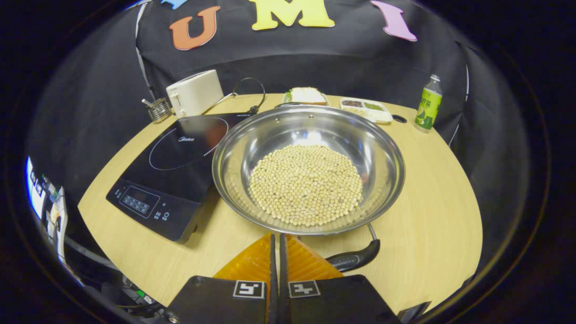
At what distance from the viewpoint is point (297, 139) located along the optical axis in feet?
1.07

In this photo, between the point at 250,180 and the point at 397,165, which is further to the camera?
the point at 250,180

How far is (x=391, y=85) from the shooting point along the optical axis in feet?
1.97

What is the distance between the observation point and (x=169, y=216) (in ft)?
0.57

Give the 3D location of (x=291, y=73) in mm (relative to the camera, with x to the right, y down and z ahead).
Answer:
(22, -458, 669)

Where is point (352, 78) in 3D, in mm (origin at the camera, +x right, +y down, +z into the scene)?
(297, -427, 632)

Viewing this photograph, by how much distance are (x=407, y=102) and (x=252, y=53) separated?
0.78 metres

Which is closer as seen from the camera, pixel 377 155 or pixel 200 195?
pixel 200 195

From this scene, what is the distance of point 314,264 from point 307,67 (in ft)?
2.57

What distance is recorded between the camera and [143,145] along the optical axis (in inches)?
16.21

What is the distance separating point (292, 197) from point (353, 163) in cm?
12.7

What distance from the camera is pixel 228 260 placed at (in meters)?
0.18

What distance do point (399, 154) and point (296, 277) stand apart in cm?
22.7

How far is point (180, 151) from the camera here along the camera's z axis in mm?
287

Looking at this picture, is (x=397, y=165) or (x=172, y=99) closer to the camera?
(x=397, y=165)

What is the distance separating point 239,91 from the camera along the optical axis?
760 mm

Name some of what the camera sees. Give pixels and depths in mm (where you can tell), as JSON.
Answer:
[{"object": "food tray", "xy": [365, 109], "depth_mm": 475}, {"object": "wire holder", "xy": [158, 109]}, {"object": "white toaster", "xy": [195, 94], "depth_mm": 478}, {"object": "black induction cooktop", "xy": [174, 155], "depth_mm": 278}, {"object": "steel pot", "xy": [307, 134], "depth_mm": 325}, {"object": "green bottle", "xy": [428, 103]}]

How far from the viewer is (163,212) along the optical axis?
0.18 m
